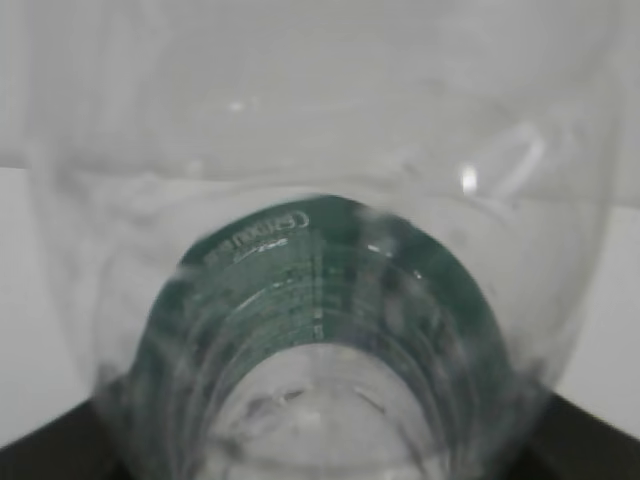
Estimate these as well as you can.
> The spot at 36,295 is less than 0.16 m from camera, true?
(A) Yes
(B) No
B
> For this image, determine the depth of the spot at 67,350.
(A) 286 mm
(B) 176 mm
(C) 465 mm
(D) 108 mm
A
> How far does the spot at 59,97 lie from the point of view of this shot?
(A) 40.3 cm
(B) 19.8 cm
A
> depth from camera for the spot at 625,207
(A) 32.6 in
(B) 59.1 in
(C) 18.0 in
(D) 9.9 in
C
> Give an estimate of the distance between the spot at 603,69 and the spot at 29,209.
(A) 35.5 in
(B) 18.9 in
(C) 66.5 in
B
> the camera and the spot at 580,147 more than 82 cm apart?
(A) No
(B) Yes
A
